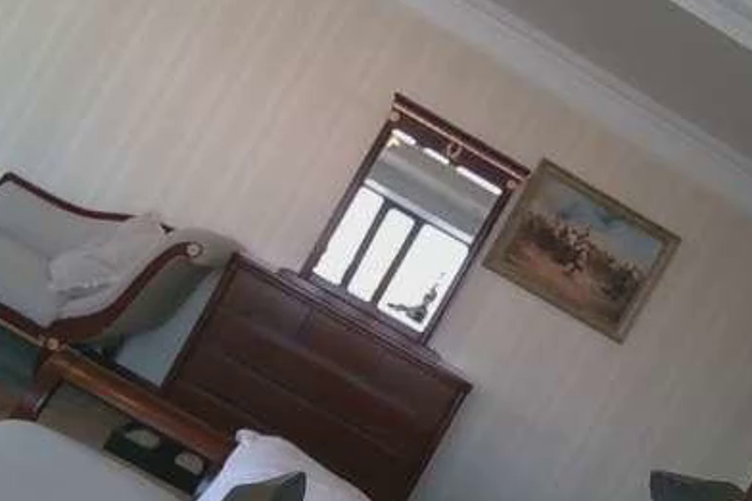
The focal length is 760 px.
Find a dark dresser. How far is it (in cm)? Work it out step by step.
Position in the image: (279, 359)
Endpoints: (200, 320), (434, 448)
Span in pixels = √((434 − 200)² + (448 − 320)²) = 267 px
Real span ≈ 112.8 cm
Distance = focal length × real span / span in pixels = 760 × 112.8 / 267 = 321.1 cm
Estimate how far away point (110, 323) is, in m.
2.88
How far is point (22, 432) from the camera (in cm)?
154.0
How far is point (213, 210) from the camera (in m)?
3.62
